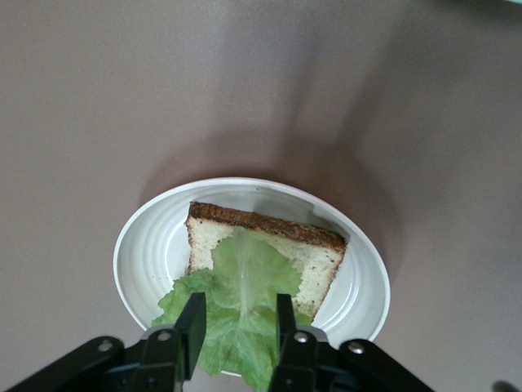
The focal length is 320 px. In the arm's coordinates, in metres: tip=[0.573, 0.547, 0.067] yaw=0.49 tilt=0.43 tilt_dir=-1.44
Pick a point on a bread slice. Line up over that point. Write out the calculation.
Bread slice: pixel (274, 245)
Going straight down, the gripper lands at: (245, 300)
Offset right in the picture ≈ 0.011 m
Offset up in the picture ≈ 0.001 m
Picture right, in the arm's axes = (cos(yaw), sin(yaw)) = (cos(0.49), sin(0.49)) = (0.882, 0.471)
Picture up, in the arm's axes = (-sin(yaw), cos(yaw)) = (-0.471, 0.882)
Move = offset right × picture right + offset up × picture up = 0.011 × (0.882, 0.471) + 0.001 × (-0.471, 0.882) = (0.009, 0.006) m
Target = tip + move = (0.573, 0.547) + (0.009, 0.006) = (0.582, 0.553) m
Distance to move = √(0.009² + 0.006²) = 0.011 m
Lined up before the move (within 0.02 m)? 0.011 < 0.02, so yes
